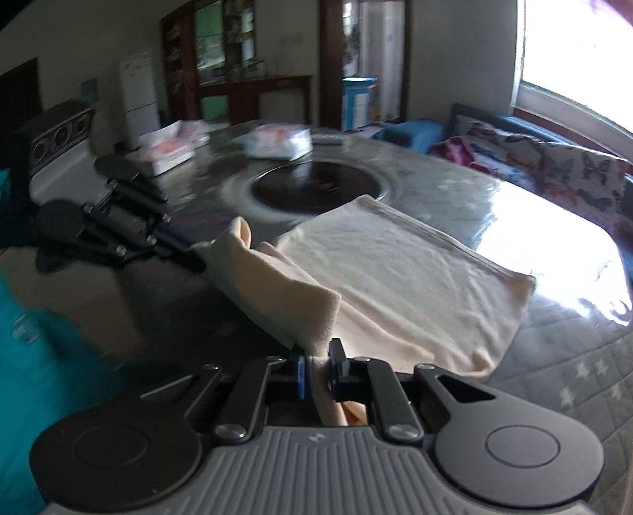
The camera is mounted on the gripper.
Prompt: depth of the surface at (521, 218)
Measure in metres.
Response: Depth: 0.44 m.

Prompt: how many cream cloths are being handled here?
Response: just one

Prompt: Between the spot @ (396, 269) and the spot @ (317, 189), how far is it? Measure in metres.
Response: Roughly 0.24 m in a straight line.

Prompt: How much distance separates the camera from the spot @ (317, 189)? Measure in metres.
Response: The depth is 0.50 m.

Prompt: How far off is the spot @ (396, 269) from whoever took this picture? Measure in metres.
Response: It's 0.32 m away.

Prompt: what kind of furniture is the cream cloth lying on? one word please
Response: table

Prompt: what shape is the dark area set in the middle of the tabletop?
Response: it's round, looking like an oval from this angle.

